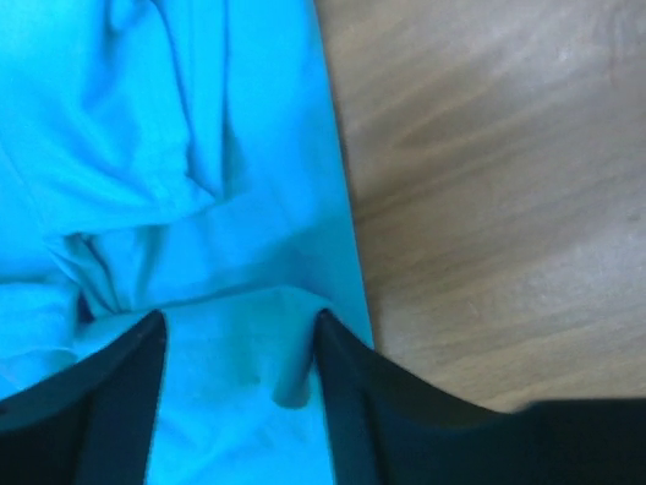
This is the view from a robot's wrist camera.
end effector tip to the turquoise cloth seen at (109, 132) distance ... 3.5 in
